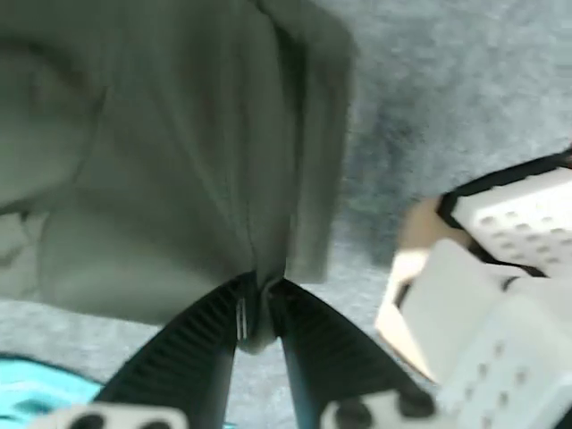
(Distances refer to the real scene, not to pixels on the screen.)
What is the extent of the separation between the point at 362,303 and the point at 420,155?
0.085m

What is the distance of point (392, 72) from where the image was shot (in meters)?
0.156

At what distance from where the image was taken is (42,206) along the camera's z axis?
14.2 cm

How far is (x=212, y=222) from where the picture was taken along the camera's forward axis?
151 mm

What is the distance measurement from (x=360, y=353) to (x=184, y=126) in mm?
89

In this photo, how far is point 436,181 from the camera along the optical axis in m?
0.186

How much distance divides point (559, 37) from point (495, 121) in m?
0.039

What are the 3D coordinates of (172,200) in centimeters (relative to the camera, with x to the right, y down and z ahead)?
(-3.8, -0.3, 14.6)

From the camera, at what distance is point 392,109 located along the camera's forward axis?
16.3 cm

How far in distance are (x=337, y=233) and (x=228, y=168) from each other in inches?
2.76

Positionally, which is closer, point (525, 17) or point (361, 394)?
point (361, 394)

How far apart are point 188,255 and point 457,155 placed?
12.3 cm

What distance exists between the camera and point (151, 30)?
0.122 meters

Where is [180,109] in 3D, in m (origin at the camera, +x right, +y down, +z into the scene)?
(-0.032, -0.033, 0.133)

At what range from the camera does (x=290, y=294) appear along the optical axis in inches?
4.80

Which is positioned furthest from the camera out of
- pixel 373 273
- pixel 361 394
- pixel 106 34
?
pixel 373 273

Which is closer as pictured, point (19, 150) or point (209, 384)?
point (209, 384)

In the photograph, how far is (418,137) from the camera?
172mm

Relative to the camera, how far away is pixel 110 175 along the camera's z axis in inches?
5.50

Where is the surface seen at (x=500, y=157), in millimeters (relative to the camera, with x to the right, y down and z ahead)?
(100, -24, 184)

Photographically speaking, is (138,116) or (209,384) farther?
(138,116)

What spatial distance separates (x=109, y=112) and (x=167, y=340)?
0.249 ft

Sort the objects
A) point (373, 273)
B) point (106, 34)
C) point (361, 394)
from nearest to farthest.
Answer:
point (361, 394) → point (106, 34) → point (373, 273)
